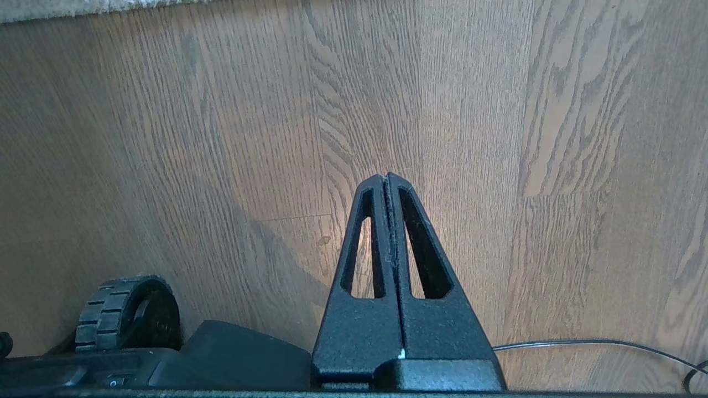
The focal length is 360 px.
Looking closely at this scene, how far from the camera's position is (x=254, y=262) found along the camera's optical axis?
0.524 metres

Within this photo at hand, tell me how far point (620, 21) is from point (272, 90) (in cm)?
40.2

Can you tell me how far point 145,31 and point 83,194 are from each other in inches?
9.51

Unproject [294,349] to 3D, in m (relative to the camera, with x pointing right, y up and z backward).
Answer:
(-0.094, -0.232, -0.556)

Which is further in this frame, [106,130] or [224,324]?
[224,324]

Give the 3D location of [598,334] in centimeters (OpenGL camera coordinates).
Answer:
(39.3, -21.5, -56.9)

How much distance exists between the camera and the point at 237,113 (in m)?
0.438

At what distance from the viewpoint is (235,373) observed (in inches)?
17.65

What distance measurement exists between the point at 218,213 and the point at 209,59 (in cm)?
20.0

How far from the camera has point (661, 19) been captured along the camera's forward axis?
15.46 inches

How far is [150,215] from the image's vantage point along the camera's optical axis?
49.6 cm

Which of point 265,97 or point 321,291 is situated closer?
point 265,97

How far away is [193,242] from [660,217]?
660mm

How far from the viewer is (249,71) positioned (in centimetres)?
41.8

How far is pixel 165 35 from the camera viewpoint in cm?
40.3

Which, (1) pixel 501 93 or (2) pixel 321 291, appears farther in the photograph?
(2) pixel 321 291

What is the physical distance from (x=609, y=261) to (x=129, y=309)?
66.1 centimetres

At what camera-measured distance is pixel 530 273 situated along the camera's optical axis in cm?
52.2

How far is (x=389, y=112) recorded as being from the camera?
1.425ft

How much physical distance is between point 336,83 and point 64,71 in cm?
32.1

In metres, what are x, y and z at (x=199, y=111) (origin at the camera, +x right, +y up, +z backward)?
(-0.191, 0.110, -0.437)
